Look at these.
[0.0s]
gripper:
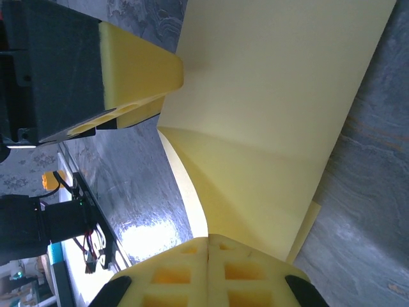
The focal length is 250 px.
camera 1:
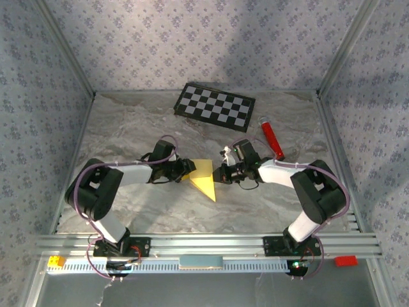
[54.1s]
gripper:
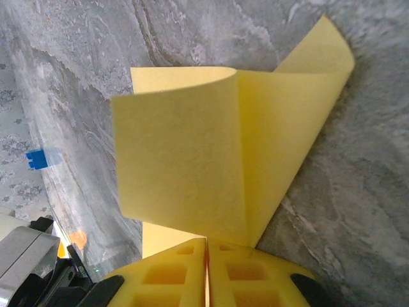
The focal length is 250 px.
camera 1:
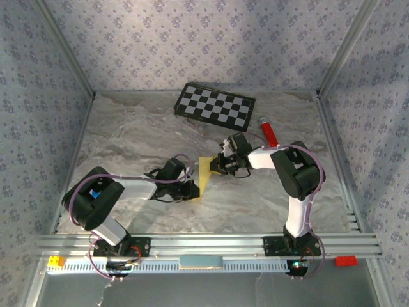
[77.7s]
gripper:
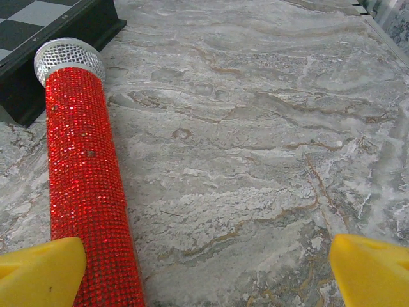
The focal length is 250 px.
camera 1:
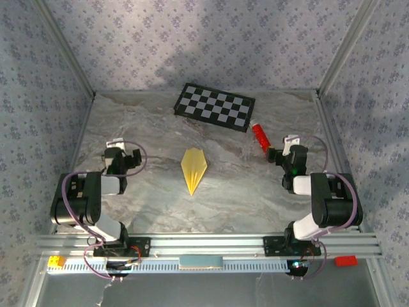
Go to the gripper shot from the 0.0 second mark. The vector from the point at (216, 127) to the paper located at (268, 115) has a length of 0.03 metres.
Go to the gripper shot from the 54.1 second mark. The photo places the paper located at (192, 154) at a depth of 0.07 metres.
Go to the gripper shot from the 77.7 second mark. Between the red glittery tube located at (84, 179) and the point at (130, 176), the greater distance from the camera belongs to the point at (130, 176).
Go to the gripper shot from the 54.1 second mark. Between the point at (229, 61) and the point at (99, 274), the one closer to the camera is the point at (229, 61).
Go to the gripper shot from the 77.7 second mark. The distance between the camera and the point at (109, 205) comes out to 0.13 metres.
